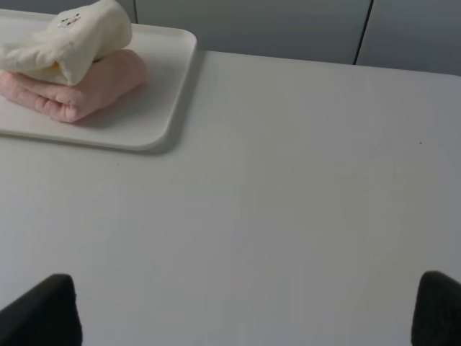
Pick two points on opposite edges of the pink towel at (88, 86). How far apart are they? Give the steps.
Actual span ≈ 16.9 cm
Opposite edges: (14, 101), (147, 76)
Apparent span = √((147 − 14)² + (101 − 76)²) = 135 px
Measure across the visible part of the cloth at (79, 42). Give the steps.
Actual span ≈ 14.6 cm
Opposite edges: (22, 72), (128, 17)
Apparent span = √((128 − 22)² + (72 − 17)²) = 119 px
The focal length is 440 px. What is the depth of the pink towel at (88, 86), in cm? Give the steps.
Depth = focal length × actual span ÷ apparent span = 440 × 16.9 ÷ 135 = 55.1 cm
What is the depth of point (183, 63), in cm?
63.7
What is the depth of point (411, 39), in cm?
71.9
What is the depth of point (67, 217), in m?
0.448
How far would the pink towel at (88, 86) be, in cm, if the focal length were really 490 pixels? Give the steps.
Depth = focal length × actual span ÷ apparent span = 490 × 16.9 ÷ 135 = 61.3 cm
